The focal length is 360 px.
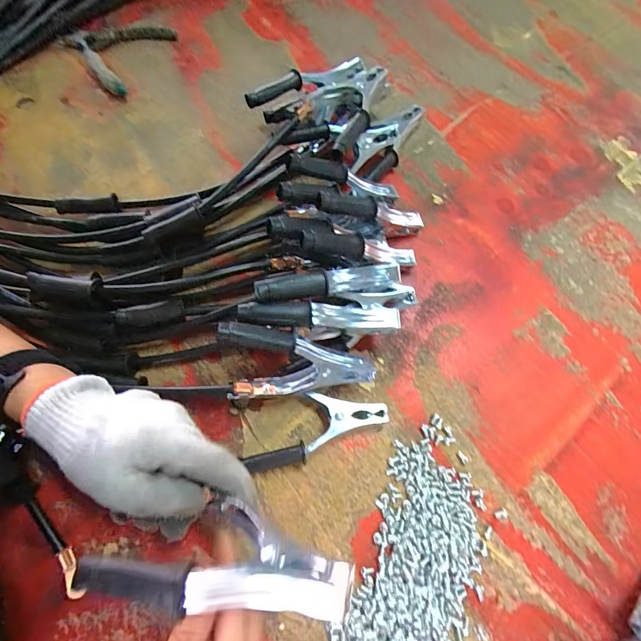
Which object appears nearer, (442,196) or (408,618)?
(408,618)

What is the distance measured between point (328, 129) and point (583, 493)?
17.65 inches

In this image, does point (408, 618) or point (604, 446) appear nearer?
point (408, 618)

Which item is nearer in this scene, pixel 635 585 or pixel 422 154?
pixel 635 585

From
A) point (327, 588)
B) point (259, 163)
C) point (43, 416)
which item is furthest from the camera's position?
point (259, 163)

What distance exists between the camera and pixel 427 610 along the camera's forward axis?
29.0 cm

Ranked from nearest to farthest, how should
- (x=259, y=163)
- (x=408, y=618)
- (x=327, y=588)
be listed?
(x=327, y=588) < (x=408, y=618) < (x=259, y=163)

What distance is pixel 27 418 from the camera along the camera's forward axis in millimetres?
249

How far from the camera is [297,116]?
386 millimetres

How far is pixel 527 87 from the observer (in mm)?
499

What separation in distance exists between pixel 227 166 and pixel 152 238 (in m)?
0.137

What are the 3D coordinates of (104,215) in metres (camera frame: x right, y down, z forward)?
(-0.237, -0.115, 0.391)

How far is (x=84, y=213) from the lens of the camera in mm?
390

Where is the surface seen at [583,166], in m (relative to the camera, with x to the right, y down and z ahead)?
(0.337, -0.197, 0.457)

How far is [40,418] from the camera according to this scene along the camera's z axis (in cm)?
24.6

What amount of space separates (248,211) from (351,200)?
0.445ft

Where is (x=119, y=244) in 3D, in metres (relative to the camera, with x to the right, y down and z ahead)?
(-0.211, -0.080, 0.374)

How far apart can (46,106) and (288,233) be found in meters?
0.406

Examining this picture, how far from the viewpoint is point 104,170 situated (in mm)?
426

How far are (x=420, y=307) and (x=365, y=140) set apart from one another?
19.8 cm

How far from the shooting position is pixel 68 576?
288mm

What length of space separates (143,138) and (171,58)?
152mm

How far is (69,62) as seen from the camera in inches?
19.05
